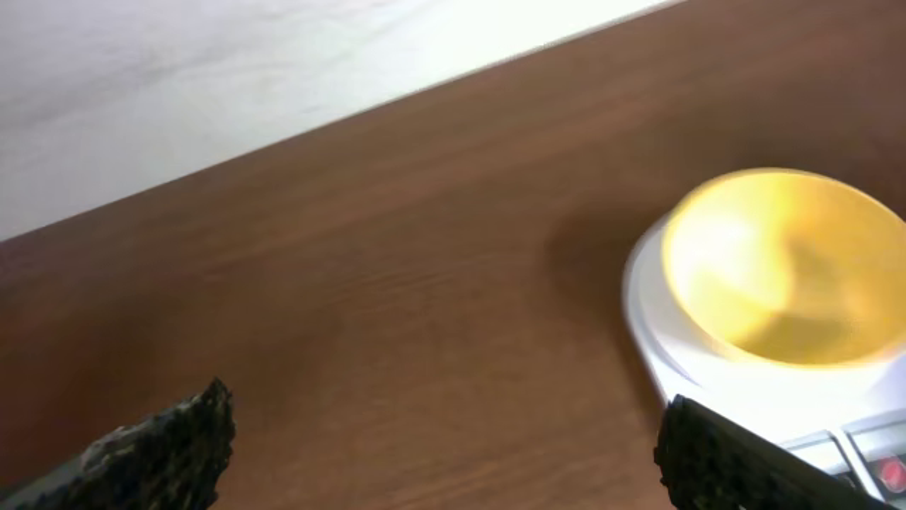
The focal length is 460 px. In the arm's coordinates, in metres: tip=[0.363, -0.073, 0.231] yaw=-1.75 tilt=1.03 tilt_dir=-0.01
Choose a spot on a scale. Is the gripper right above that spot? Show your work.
Scale: pixel (838, 425)
Going straight down, the gripper lands at: (549, 497)
Offset right in the picture ≈ 0.164 m
Offset up in the picture ≈ 0.031 m
Picture right, in the arm's axes = (cos(yaw), sin(yaw)) = (cos(-1.75), sin(-1.75)) = (-0.178, -0.984)
Picture up, in the arm's axes = (-sin(yaw), cos(yaw)) = (0.984, -0.178)
Move = offset right · picture right + offset up · picture up = 0.164 · (-0.178, -0.984) + 0.031 · (0.984, -0.178) = (0.001, -0.167) m
Target = tip + move = (0.363, -0.073) + (0.001, -0.167) = (0.364, -0.240) m
Distance to move = √(0.001² + (-0.167)²) = 0.167 m
Lined up (within 0.02 m)? 0.167 ≥ 0.02, so no
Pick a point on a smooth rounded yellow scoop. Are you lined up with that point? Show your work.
Smooth rounded yellow scoop: pixel (784, 245)
Going straight down, the gripper lands at: (549, 497)
Offset right in the picture ≈ 0.165 m
Offset up in the picture ≈ 0.136 m
Picture right, in the arm's axes = (cos(yaw), sin(yaw)) = (cos(-1.75), sin(-1.75)) = (-0.178, -0.984)
Picture up, in the arm's axes = (-sin(yaw), cos(yaw)) = (0.984, -0.178)
Move = offset right · picture right + offset up · picture up = 0.165 · (-0.178, -0.984) + 0.136 · (0.984, -0.178) = (0.104, -0.187) m
Target = tip + move = (0.363, -0.073) + (0.104, -0.187) = (0.467, -0.260) m
Distance to move = √(0.104² + (-0.187)²) = 0.214 m
Lined up (within 0.02 m)? 0.214 ≥ 0.02, so no
